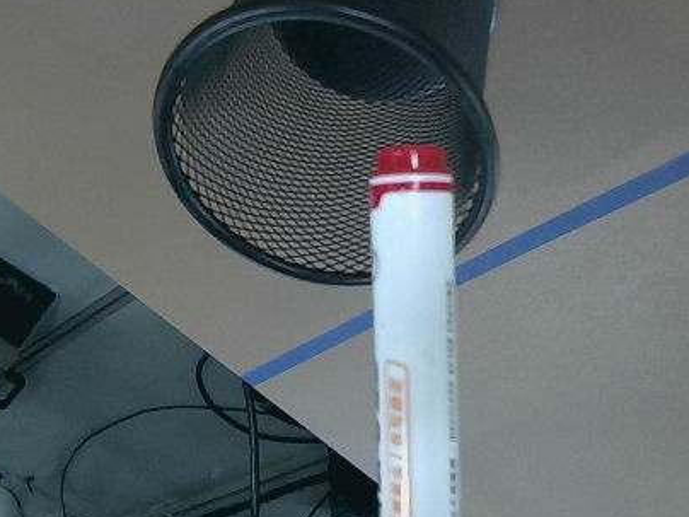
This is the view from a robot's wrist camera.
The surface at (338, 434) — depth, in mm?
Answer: ~474 millimetres
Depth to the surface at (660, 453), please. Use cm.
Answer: ~42.6 centimetres
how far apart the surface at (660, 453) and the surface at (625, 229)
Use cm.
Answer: ~16.9 centimetres
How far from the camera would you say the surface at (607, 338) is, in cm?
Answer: ~36.7 centimetres
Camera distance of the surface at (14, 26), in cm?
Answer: ~30.6 centimetres
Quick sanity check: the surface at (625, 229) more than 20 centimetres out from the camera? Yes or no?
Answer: Yes
